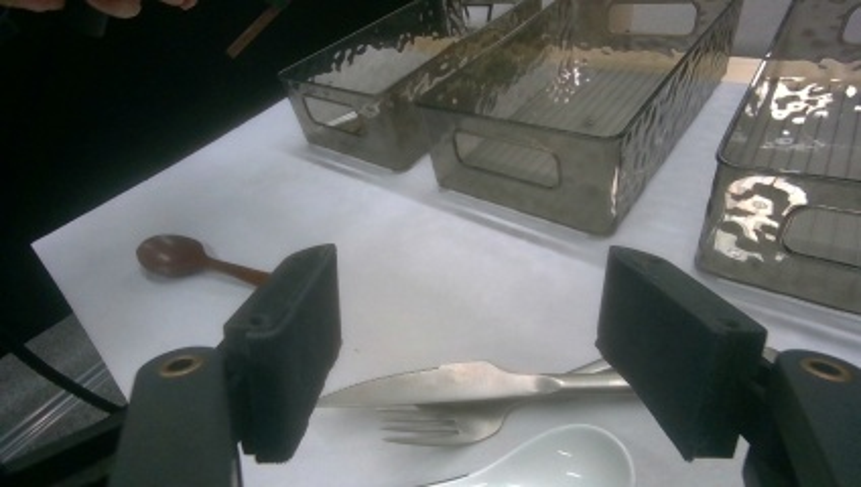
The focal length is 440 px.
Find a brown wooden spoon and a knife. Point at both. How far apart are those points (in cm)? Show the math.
Brown wooden spoon: pixel (171, 254), depth ≈ 34.9 cm
Knife: pixel (468, 380), depth ≈ 22.1 cm
Difference across the image ≈ 23.2 cm
Depth difference = 34.9 − 22.1 = 12.8 cm
Straight-line distance = √(difference across the image² + depth difference²) = √(23.2² + 12.8²) = 26.5 cm
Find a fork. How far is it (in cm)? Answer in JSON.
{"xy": [457, 423], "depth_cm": 21.8}
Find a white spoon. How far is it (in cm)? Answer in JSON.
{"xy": [571, 457], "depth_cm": 18.7}
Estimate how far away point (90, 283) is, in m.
0.379
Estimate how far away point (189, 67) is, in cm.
102.9
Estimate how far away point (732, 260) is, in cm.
23.6
